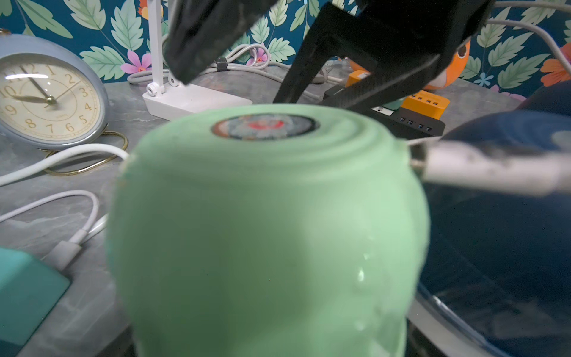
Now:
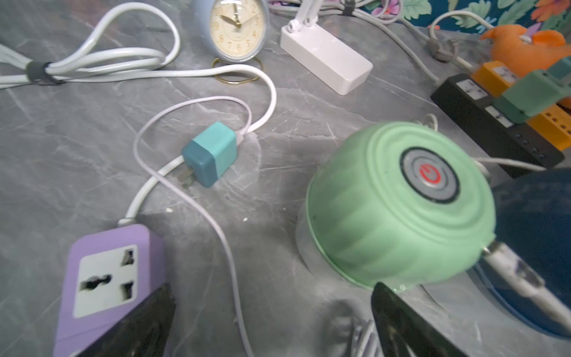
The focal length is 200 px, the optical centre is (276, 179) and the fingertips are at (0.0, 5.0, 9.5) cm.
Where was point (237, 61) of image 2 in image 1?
[71, 143]
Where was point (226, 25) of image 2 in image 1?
[30, 106]
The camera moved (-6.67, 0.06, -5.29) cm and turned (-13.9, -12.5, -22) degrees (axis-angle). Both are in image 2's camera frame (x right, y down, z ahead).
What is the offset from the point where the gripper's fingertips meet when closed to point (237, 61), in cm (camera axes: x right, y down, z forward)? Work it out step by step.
In image 1: (71, 143)
Lens distortion: small
Without the rotation = (71, 143) rotated by (13.9, 12.5, 22) degrees = (161, 37)
Shift in x = 161 - 237 = -76 px
Pixels from centre = 161 - 276 = -115 px
Depth = (focal length * move right - pixels from centre * move ahead) / shift = (200 * (-6.67) - (-115) * (-5.29)) / (-76) = (-1334 - 608.35) / (-76) = -1942.35 / (-76) = 25.6 cm
Right of the camera ≈ -5.0 cm
Down from the camera ≈ -14.3 cm
From the fingertips = (right, down, depth) - fingertips = (-5.0, -14.3, 25.6) - (0.0, 5.0, 9.5) = (-5.0, -19.3, 16.1) cm
Between the fingers? no
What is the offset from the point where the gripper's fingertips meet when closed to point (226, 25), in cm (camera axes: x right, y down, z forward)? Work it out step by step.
In image 1: (30, 106)
Lens distortion: small
Without the rotation = (30, 106) rotated by (13.9, 12.5, 22) degrees = (136, -12)
Shift in x = 136 - 226 = -90 px
Pixels from centre = 136 - 276 = -140 px
Depth = (focal length * move right - pixels from centre * move ahead) / shift = (200 * (-6.67) - (-140) * (-5.29)) / (-90) = (-1334 - 740.6) / (-90) = -2074.6 / (-90) = 23.1 cm
Right of the camera ≈ -5.7 cm
Down from the camera ≈ -16.8 cm
From the fingertips = (right, down, depth) - fingertips = (-5.7, -16.8, 23.1) - (0.0, 5.0, 9.5) = (-5.7, -21.8, 13.6) cm
Between the fingers? no
